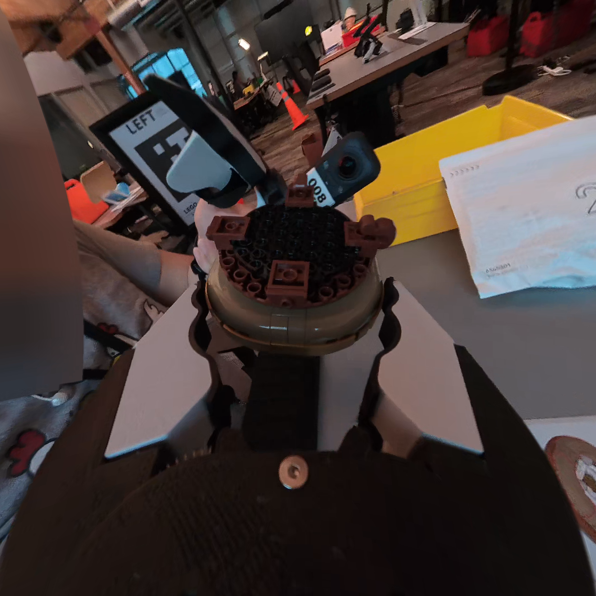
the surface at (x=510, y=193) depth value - 308 millimeters
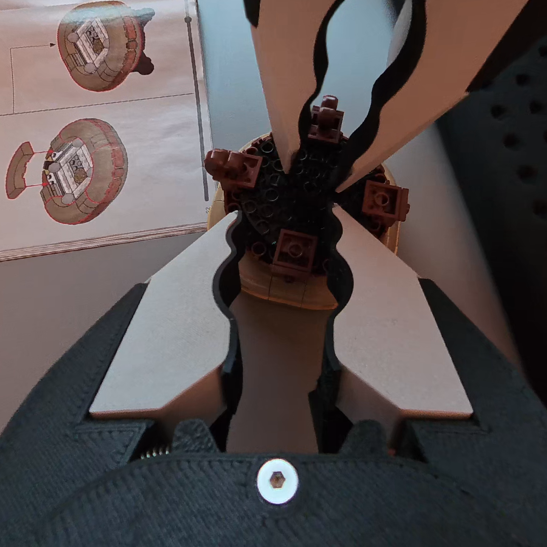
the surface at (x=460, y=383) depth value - 68 millimeters
